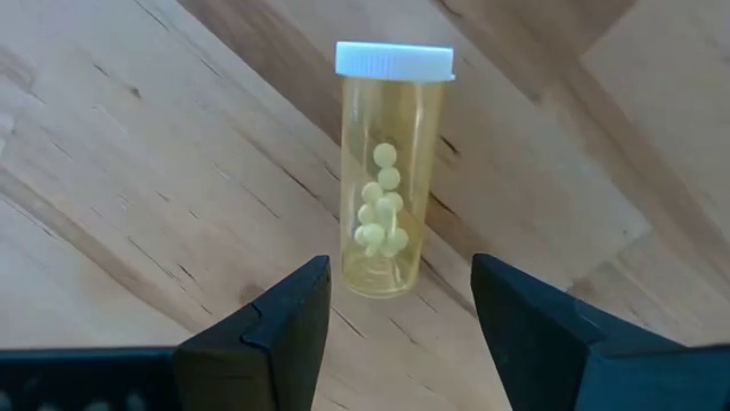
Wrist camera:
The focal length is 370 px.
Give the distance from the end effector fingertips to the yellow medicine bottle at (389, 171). 1.2 in.
